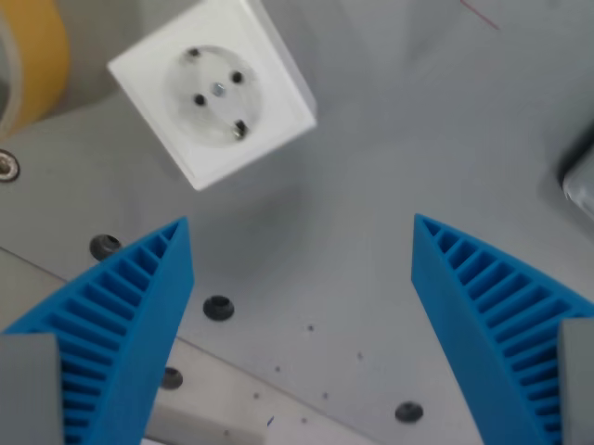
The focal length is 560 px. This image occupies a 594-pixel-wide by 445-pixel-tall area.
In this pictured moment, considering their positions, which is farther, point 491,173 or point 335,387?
point 335,387

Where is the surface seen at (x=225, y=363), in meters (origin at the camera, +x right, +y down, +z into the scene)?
(-0.046, 0.083, 0.342)

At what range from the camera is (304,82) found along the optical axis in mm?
265

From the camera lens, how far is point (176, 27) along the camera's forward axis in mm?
217

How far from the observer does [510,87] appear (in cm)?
27.2

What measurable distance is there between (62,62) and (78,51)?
10mm

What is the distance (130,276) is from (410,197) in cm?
19.5

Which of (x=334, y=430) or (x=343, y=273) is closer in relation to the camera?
(x=343, y=273)

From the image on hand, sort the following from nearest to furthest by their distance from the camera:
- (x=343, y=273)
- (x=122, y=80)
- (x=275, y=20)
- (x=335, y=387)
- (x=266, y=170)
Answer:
(x=122, y=80) < (x=275, y=20) < (x=266, y=170) < (x=343, y=273) < (x=335, y=387)

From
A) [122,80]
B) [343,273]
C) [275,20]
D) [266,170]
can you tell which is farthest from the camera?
[343,273]

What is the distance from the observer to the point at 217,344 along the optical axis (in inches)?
13.24

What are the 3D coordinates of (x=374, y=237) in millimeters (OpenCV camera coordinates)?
(41, 5, 306)

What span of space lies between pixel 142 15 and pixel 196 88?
0.050 meters

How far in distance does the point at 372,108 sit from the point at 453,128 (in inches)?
1.64

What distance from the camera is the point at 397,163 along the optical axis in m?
0.288

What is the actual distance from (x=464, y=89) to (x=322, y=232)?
102mm

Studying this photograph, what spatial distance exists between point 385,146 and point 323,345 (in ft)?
0.416

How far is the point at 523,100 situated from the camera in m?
0.274

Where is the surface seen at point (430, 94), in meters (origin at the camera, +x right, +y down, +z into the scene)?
(0.063, -0.065, 0.273)

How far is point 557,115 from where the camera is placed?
27.8 cm

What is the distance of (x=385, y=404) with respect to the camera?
35.6cm

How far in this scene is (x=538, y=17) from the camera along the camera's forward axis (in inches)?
10.16

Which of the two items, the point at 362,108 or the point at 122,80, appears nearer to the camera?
the point at 122,80
